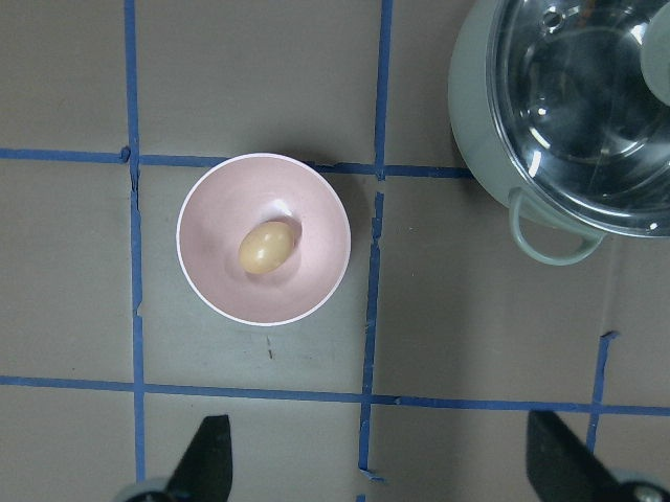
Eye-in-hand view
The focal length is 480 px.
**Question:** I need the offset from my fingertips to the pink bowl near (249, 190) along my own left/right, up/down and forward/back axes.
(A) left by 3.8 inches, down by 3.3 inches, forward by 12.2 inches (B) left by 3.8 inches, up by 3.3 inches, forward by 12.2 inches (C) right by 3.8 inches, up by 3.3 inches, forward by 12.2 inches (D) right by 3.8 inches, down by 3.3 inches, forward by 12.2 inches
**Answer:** (B) left by 3.8 inches, up by 3.3 inches, forward by 12.2 inches

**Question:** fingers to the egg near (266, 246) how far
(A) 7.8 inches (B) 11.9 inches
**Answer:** (B) 11.9 inches

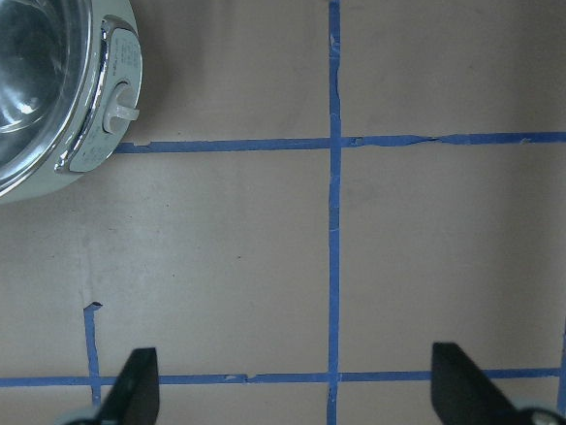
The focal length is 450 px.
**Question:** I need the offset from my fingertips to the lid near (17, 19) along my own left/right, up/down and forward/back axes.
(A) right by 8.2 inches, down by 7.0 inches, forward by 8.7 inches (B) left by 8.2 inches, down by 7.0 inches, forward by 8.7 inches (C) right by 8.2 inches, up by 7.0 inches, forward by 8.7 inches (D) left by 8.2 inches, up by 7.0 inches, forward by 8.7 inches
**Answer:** (D) left by 8.2 inches, up by 7.0 inches, forward by 8.7 inches

